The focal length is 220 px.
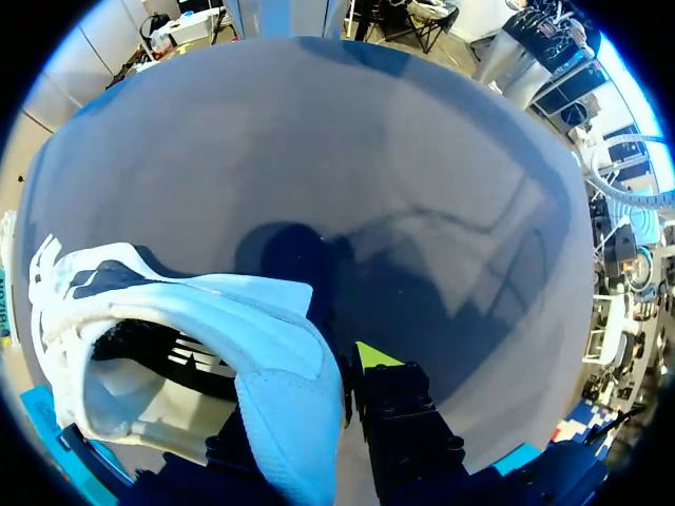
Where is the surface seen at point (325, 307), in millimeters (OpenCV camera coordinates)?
(-8, 37, 166)

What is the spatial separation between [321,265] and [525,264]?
0.807ft

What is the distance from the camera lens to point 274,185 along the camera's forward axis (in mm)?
167

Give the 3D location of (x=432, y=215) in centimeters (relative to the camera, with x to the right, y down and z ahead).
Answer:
(8.6, -3.8, 18.3)

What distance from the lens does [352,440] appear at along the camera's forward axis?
0.16 m

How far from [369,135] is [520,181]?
0.22 metres

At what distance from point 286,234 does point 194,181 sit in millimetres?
99

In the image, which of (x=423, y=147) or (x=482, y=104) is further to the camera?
(x=482, y=104)

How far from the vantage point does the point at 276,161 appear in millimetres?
169

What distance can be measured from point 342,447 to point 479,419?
17.6 centimetres

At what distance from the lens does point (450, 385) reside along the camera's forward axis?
176 mm

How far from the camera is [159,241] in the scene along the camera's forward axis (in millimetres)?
151

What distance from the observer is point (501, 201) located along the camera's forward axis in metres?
0.20

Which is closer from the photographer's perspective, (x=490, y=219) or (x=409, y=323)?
(x=409, y=323)

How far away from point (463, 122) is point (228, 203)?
0.891 feet

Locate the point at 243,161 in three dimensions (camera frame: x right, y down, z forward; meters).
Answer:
(-0.079, -0.082, 0.165)

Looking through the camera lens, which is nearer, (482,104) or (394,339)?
(394,339)

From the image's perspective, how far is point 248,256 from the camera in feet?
0.53

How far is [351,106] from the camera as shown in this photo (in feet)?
0.59

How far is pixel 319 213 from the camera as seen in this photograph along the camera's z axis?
170mm

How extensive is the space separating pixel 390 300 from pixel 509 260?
157 mm
